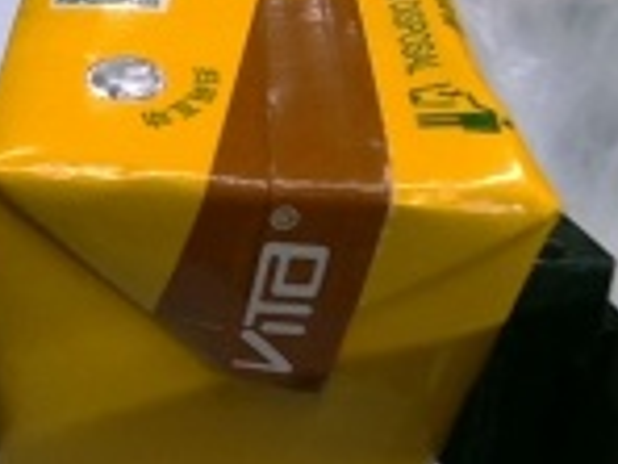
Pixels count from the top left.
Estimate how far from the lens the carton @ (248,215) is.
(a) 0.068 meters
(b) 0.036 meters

(a)

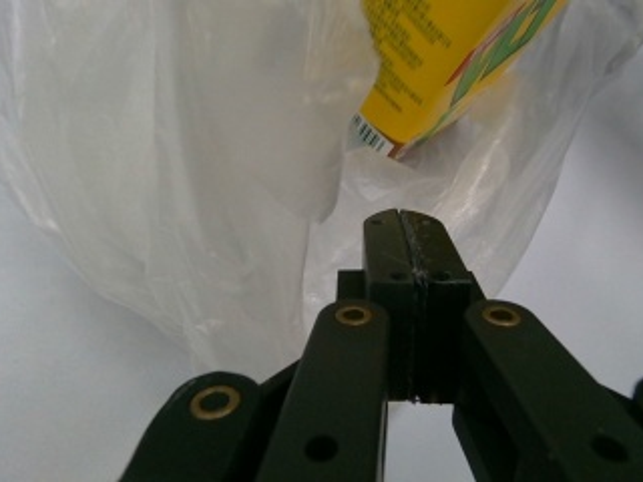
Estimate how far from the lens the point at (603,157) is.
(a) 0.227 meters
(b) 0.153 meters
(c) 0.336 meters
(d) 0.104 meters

(a)

